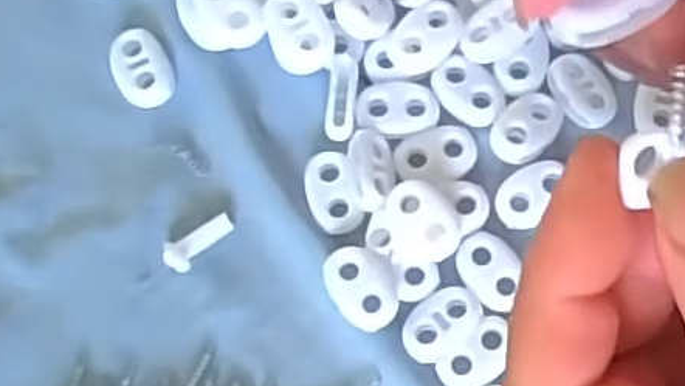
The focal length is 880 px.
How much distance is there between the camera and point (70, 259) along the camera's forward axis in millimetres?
242

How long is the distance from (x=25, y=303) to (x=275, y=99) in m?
0.085

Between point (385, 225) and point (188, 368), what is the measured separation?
0.063 meters

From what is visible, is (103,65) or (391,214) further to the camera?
(103,65)

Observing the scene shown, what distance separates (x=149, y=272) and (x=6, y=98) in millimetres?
64

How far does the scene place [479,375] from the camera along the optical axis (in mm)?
220

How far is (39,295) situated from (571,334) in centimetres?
16.1

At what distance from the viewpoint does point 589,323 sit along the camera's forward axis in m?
0.127

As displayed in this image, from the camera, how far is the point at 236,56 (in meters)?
0.247

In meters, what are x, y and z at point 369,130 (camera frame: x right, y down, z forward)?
(0.008, -0.016, 0.237)

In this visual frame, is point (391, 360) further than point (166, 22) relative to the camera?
No

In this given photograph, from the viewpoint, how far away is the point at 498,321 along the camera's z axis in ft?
0.732

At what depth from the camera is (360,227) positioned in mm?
233

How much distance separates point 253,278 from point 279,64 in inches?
2.29

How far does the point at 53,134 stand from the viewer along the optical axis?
0.831 ft

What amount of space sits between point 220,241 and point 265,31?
57 millimetres

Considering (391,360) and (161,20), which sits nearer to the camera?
(391,360)

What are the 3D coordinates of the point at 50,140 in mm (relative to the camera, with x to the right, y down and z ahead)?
(-79, -14, 253)

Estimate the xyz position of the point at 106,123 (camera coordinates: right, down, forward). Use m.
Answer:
(-0.064, -0.019, 0.253)

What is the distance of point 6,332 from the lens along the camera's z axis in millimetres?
238

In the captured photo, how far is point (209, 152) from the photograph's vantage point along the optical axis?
24.6 cm
